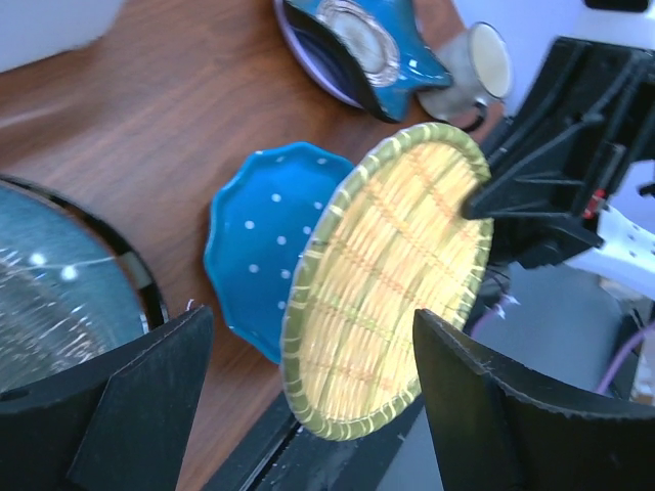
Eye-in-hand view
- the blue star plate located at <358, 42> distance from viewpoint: 41.9 centimetres
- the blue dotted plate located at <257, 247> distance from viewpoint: 33.8 centimetres
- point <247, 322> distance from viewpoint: 32.4 centimetres
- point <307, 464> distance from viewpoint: 35.2 centimetres
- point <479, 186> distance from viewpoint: 24.1 centimetres
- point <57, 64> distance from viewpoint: 27.2 centimetres
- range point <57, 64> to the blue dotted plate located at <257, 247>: 19.0 centimetres
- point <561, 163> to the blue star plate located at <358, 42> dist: 26.3 centimetres
